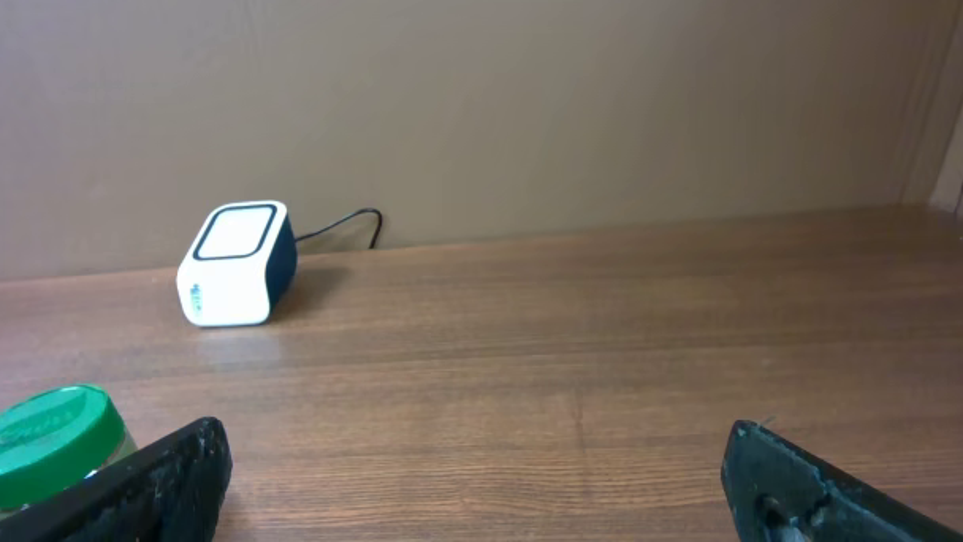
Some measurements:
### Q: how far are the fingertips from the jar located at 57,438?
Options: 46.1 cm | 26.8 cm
26.8 cm

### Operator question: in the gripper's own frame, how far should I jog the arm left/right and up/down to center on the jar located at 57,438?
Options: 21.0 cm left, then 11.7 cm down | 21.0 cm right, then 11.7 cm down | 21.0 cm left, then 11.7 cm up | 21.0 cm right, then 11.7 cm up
21.0 cm left, then 11.7 cm down

